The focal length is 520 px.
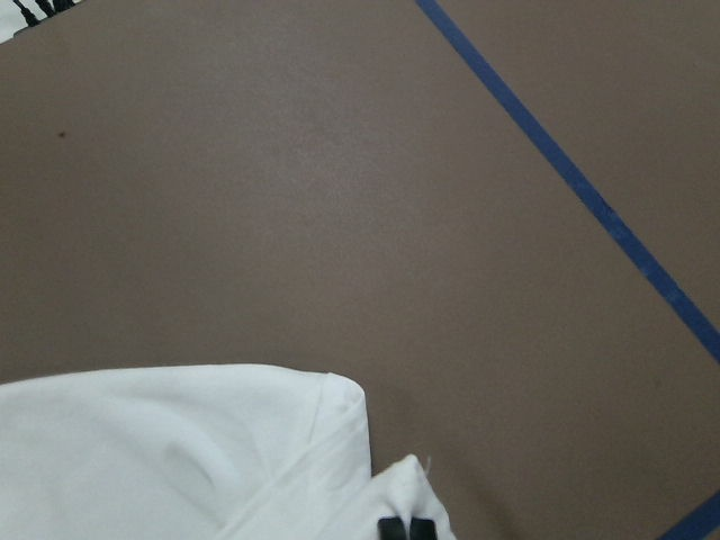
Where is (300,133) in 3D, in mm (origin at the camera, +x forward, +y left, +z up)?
(279, 32, 72)

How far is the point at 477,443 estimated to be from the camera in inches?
8.91

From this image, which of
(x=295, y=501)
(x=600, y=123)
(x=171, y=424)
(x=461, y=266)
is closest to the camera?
(x=295, y=501)

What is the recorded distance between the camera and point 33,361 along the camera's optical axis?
0.794 ft

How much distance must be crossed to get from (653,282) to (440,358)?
0.355ft

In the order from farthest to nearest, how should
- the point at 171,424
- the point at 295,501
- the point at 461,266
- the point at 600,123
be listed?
the point at 600,123 → the point at 461,266 → the point at 171,424 → the point at 295,501

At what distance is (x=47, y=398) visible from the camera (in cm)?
23.5

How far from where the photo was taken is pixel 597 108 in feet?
0.914

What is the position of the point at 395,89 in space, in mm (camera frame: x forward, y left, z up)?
(286, -19, 98)

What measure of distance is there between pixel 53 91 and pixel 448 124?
0.221m

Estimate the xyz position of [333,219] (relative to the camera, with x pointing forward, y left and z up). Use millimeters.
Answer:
(262, 14, 24)

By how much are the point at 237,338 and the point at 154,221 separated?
0.077 metres

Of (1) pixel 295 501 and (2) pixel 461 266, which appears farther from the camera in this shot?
(2) pixel 461 266

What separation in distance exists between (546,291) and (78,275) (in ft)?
0.745

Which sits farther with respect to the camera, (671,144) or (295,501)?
(671,144)

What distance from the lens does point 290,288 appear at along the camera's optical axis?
0.250 meters

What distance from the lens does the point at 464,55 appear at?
292 mm

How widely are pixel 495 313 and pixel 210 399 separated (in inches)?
5.31

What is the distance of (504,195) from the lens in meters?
0.264

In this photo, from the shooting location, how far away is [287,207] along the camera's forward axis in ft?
0.868

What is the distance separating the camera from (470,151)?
0.273m

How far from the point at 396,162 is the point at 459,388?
118mm

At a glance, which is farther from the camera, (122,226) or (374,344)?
(122,226)
